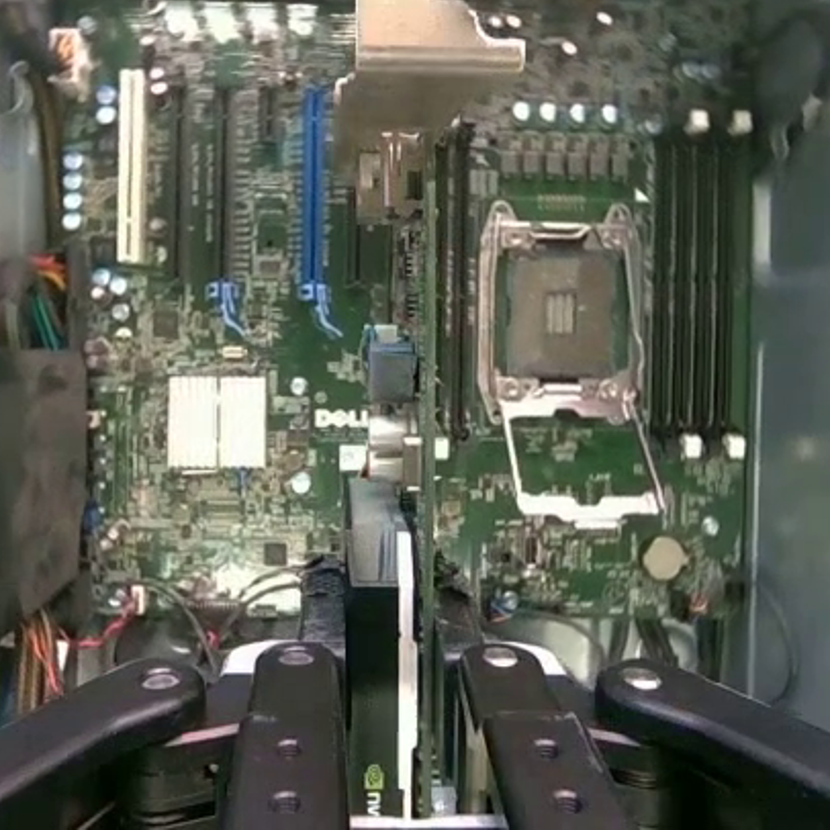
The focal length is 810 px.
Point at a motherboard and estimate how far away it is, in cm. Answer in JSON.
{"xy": [256, 299], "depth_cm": 37.1}
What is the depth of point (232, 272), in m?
0.37
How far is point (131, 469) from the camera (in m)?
0.37
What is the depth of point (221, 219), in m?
0.37
